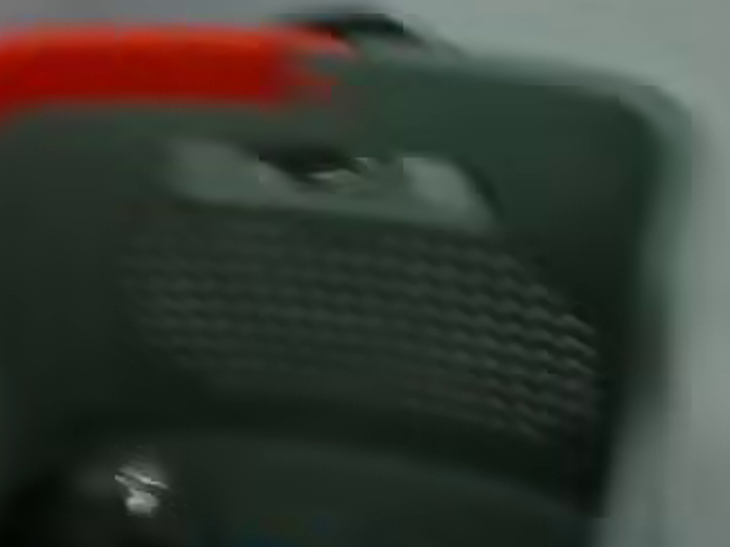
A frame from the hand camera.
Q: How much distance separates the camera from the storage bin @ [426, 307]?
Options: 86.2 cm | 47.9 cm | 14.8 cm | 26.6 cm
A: 47.9 cm
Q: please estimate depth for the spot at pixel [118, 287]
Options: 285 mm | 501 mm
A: 501 mm
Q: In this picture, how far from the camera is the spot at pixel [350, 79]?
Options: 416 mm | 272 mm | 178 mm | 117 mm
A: 416 mm
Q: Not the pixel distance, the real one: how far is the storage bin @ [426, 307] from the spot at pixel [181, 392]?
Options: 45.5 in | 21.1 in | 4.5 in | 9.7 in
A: 4.5 in
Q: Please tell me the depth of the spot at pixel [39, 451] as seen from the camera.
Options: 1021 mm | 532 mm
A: 532 mm
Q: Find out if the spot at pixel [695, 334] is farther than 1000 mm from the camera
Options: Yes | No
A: No
